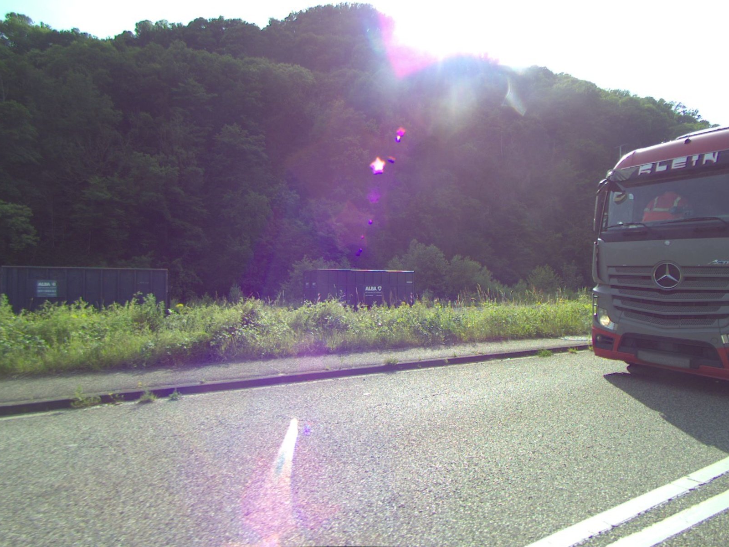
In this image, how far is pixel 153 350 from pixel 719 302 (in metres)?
8.31

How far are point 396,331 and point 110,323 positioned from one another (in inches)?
207

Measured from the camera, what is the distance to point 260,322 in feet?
27.3

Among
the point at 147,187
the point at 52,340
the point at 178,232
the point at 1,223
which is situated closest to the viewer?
the point at 52,340

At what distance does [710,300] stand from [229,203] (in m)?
78.7

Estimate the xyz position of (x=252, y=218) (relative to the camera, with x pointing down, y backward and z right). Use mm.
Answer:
(-9108, -77180, -19545)

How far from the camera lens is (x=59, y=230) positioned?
65.3m

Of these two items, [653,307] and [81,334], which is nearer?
[81,334]

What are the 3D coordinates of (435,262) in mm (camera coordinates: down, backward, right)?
(-1105, -46169, 7242)

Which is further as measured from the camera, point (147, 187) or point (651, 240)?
point (147, 187)

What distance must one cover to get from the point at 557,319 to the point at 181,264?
72735 mm

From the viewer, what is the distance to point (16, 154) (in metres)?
60.6

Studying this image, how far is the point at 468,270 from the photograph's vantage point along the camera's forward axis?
47035 mm

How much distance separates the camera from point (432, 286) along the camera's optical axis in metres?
45.4

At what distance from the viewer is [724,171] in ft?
22.7

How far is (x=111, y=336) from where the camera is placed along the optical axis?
663cm

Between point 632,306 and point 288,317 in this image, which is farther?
point 288,317

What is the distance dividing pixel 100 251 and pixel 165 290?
53.6 meters

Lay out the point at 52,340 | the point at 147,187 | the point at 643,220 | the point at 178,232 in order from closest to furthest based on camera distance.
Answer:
the point at 52,340, the point at 643,220, the point at 147,187, the point at 178,232

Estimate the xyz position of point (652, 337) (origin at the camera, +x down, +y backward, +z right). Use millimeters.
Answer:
(993, -7444, 4669)

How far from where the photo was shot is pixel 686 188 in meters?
8.27

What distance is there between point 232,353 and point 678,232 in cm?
722

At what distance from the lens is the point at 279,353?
7.23m
